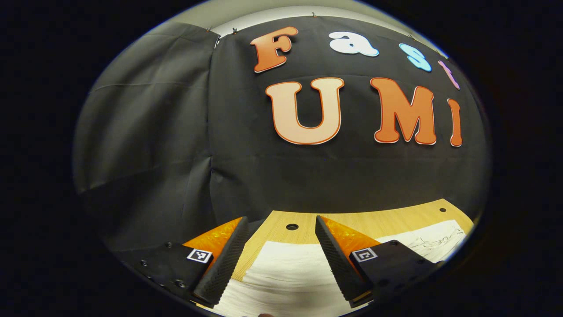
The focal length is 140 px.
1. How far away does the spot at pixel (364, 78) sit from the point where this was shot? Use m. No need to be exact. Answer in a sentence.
The distance between the lens and the spot at pixel (364, 78) is 0.40 metres.
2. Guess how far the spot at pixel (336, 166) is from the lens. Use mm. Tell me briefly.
The spot at pixel (336, 166) sits 557 millimetres from the camera.
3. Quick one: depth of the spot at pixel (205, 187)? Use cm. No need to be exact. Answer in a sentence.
Relative to the camera, the spot at pixel (205, 187) sits at a depth of 60 centimetres.
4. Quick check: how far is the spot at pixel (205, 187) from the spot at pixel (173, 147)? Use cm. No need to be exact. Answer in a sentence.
The distance of the spot at pixel (205, 187) from the spot at pixel (173, 147) is about 26 centimetres.
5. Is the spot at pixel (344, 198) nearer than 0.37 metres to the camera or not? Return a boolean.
False
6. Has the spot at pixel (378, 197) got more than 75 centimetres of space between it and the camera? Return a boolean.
False
